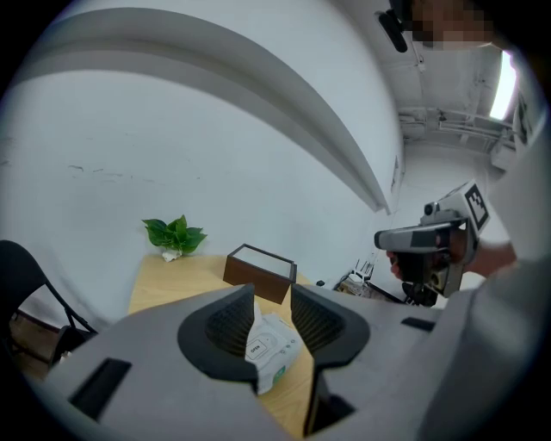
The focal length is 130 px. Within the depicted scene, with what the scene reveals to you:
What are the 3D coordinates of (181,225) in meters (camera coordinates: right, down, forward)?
(-0.318, 0.017, 0.380)

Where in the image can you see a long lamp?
(504,82)

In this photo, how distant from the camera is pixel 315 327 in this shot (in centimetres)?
6.8

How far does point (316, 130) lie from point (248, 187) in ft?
1.702

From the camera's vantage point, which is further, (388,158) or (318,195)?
(388,158)

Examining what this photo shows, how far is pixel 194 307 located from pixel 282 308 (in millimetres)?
361

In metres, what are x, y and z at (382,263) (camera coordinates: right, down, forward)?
(2.010, 0.810, 1.990)

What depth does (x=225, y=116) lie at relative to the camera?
1.251 feet

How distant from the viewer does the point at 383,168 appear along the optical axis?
106.0 centimetres

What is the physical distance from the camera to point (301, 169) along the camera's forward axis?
65.6 centimetres

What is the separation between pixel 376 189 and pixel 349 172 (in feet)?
1.907

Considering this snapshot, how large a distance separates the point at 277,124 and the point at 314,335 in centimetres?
66.8

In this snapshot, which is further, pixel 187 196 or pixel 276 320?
pixel 187 196

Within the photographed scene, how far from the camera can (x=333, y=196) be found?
2.958 feet

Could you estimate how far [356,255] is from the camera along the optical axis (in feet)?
5.625

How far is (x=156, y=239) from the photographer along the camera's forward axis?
1.114 ft

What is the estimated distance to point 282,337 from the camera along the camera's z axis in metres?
0.216
